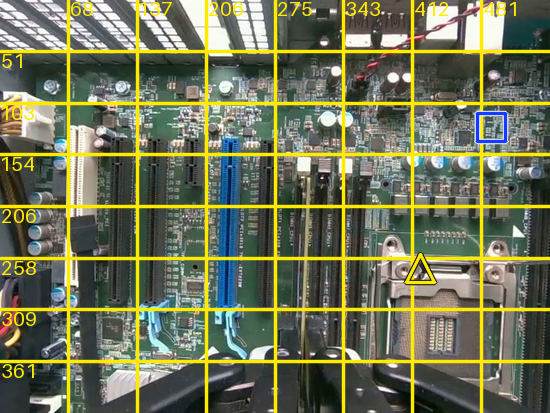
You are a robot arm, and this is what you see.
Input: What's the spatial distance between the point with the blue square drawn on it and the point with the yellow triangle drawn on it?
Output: 84 millimeters
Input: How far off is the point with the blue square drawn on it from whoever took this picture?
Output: 179 millimeters
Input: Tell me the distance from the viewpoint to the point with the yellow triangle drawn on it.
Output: 180 millimeters
